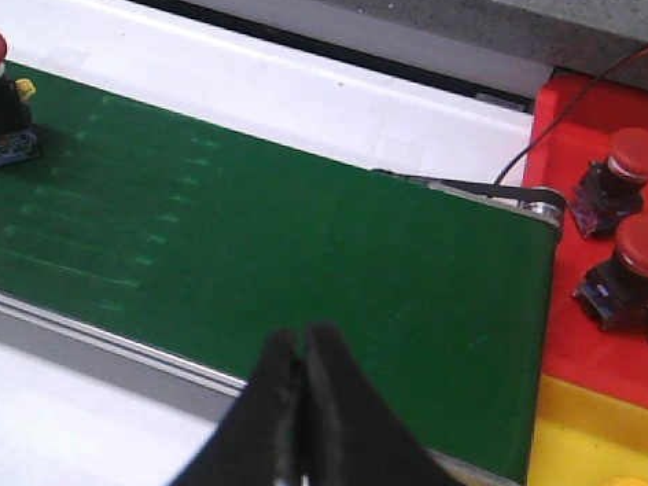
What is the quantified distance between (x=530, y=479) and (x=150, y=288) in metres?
0.224

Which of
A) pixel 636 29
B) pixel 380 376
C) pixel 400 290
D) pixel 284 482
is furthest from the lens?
pixel 636 29

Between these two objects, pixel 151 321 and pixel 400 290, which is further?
pixel 400 290

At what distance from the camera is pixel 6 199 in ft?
1.183

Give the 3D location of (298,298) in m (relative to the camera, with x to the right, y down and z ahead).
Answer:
(-0.013, 0.028, 0.346)

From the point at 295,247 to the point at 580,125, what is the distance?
0.285 m

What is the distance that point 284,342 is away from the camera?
0.107 m

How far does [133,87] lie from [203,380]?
0.281 meters

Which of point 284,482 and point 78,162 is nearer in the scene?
point 284,482

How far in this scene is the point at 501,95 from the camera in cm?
54.2

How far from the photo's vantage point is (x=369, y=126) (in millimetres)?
513

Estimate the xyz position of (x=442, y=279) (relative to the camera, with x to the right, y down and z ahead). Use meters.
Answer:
(0.062, 0.019, 0.361)

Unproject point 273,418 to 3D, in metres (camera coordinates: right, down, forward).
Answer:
(-0.006, 0.021, 0.085)

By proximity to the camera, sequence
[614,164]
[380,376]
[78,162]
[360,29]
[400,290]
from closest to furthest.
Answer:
[380,376] → [400,290] → [78,162] → [614,164] → [360,29]

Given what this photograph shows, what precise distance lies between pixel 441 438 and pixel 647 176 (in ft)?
0.701

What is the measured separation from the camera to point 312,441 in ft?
0.306

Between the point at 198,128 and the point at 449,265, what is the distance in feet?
0.551

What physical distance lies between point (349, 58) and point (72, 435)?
1.180 feet

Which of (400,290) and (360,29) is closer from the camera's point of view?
(400,290)

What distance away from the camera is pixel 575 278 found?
45.0 cm

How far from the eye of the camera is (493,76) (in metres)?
0.529

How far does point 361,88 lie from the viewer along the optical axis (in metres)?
0.536

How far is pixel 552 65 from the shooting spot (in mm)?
490
